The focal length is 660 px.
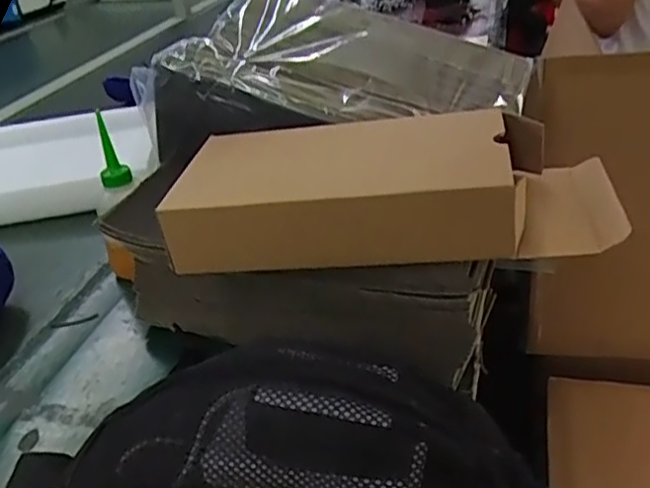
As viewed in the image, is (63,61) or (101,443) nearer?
(101,443)

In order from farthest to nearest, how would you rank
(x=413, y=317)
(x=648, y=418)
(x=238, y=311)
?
(x=648, y=418) → (x=238, y=311) → (x=413, y=317)

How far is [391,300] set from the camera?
0.494m

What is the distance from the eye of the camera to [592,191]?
466 mm

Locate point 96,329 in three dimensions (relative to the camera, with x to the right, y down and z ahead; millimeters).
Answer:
(-212, 79, 612)

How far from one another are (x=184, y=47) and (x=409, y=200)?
0.869ft

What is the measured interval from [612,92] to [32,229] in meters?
0.742

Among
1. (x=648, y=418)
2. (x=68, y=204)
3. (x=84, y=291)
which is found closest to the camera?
(x=84, y=291)

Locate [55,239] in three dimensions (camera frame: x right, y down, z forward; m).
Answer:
(-0.318, -0.005, 0.780)

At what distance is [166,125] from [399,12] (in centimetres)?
104.9

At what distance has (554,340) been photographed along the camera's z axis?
1074 millimetres

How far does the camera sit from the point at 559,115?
3.011 feet

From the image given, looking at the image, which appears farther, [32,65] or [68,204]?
[32,65]

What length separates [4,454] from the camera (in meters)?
0.489

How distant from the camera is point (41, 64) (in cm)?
180.8

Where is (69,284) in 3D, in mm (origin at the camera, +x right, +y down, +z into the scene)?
(-277, 44, 715)

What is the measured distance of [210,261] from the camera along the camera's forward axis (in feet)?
1.501

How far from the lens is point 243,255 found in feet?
1.488

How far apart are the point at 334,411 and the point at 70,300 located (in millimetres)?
378

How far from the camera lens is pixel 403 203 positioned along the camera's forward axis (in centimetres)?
41.5

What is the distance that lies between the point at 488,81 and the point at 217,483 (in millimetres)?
439

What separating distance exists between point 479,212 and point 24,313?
0.507 m
